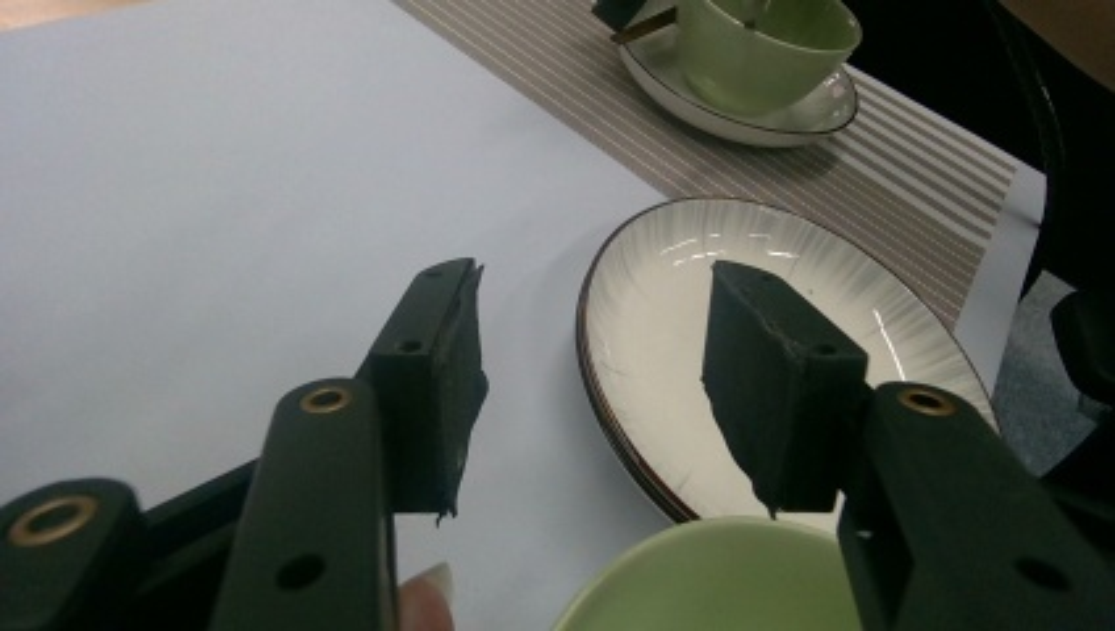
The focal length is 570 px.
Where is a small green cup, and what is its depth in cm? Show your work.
Location: (753, 69)
Opposite edges: (679, 57), (845, 57)
Span in the image = 845 − 679 = 166 px
Actual span ≈ 10.0 cm
Distance = focal length × actual span ÷ span in the image = 570 × 10.0 ÷ 166 = 34.3 cm
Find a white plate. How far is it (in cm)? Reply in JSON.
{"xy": [648, 282], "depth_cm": 26.3}
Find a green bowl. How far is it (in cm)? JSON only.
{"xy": [729, 571], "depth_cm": 13.8}
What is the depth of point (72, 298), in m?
0.216
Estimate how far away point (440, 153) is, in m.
0.313
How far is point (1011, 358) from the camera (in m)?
1.345
